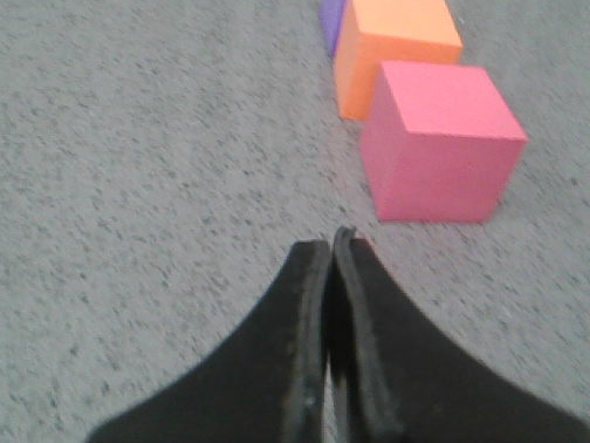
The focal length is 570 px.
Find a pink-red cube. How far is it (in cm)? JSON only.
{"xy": [443, 138], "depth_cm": 26.1}
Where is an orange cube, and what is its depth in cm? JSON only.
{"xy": [391, 24], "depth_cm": 32.6}
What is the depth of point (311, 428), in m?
0.066
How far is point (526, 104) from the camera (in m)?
0.403
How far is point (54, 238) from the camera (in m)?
0.250
